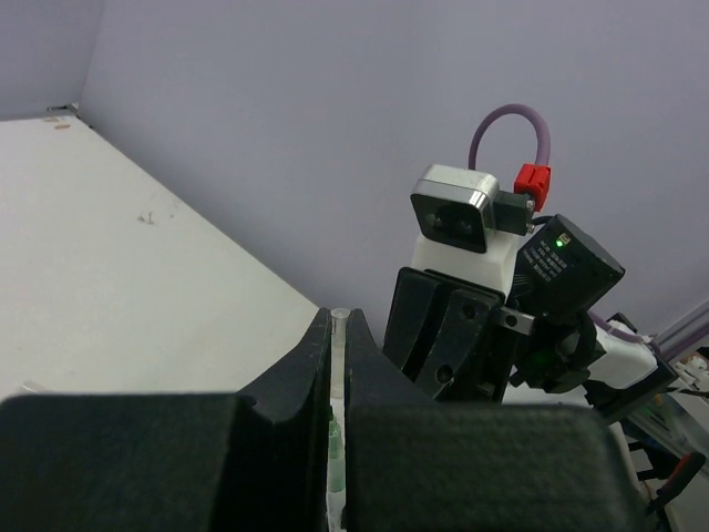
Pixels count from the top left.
Query: Find the depth of the surface at <517, 162>.
Result: 61.6 cm
Query: How far is the surface at <411, 244> from me, looking through this camera?
Result: 71.8 cm
Query: How far into the scene is the surface at <329, 196>, counting from the camera?
Result: 72.8 cm
Query: How far off is the surface at <439, 285> from whoever took this picture?
Result: 23.1 cm
Query: How far does the surface at <623, 82> lie from the point of view of this shot?
Result: 54.6 cm
Query: Find the distance between the surface at <464, 197> and the camera.
Result: 21.2 cm
